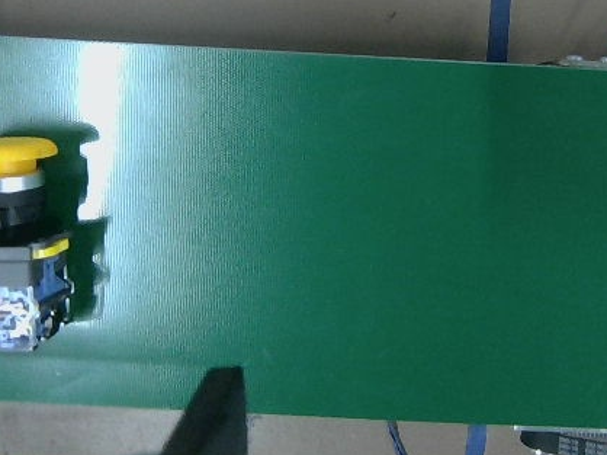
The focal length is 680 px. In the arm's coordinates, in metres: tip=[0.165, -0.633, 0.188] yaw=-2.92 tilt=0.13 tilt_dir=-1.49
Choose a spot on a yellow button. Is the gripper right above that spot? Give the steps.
Yellow button: pixel (2, 157)
Going straight down, the gripper lands at: (421, 282)
Gap right in the picture: about -0.161 m
Gap up in the picture: about 0.057 m
Picture right, in the arm's axes = (cos(yaw), sin(yaw)) = (cos(-2.92), sin(-2.92)) = (-0.976, -0.220)
Picture up, in the arm's axes = (-sin(yaw), cos(yaw)) = (0.220, -0.976)
Move = gap right * picture right + gap up * picture up = -0.161 * (-0.976, -0.220) + 0.057 * (0.220, -0.976) = (0.170, -0.020) m
Target = tip + move = (0.165, -0.633) + (0.170, -0.020) = (0.335, -0.653) m
Length of the move = sqrt(0.170^2 + (-0.020)^2) = 0.171 m
Lined up (within 0.02 m)? 0.171 >= 0.02, so no
